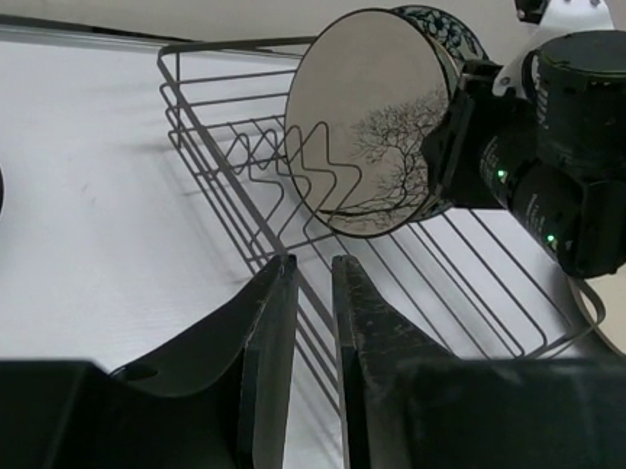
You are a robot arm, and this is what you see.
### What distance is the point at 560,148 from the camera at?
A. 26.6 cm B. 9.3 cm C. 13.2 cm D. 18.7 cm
A. 26.6 cm

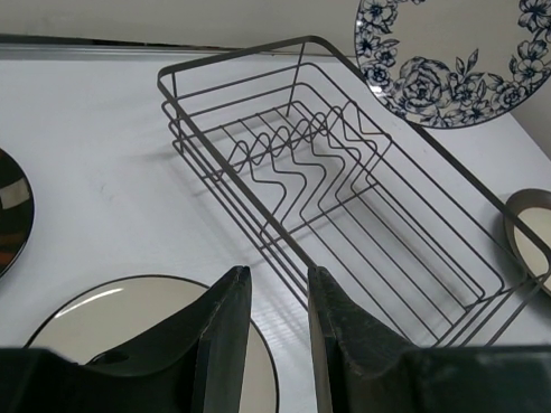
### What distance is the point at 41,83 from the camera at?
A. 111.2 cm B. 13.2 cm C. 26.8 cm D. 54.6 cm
D. 54.6 cm

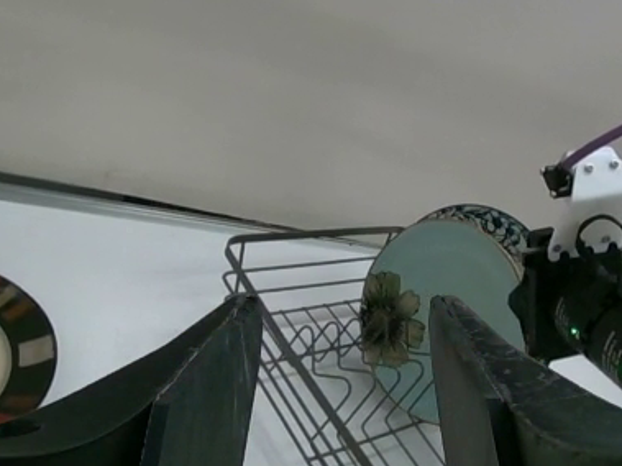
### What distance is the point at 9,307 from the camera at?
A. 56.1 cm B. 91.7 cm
A. 56.1 cm

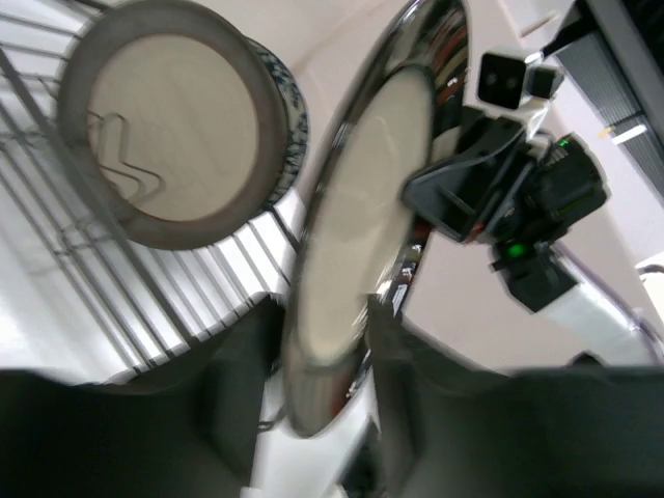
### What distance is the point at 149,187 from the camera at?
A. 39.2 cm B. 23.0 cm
A. 39.2 cm

